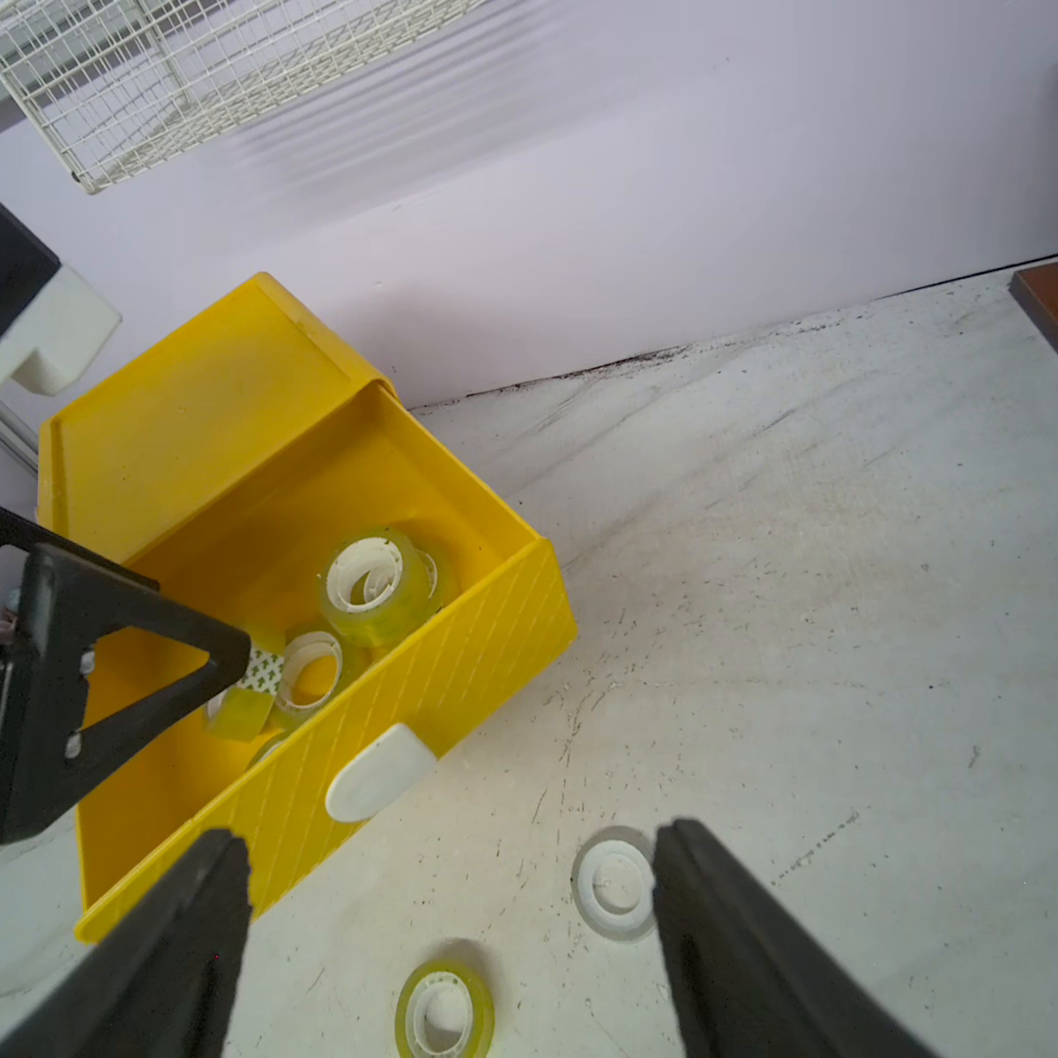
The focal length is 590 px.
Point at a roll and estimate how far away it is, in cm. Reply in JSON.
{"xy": [446, 1011], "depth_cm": 30.7}
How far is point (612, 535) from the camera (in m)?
0.454
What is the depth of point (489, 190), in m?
0.480
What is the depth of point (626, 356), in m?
0.567
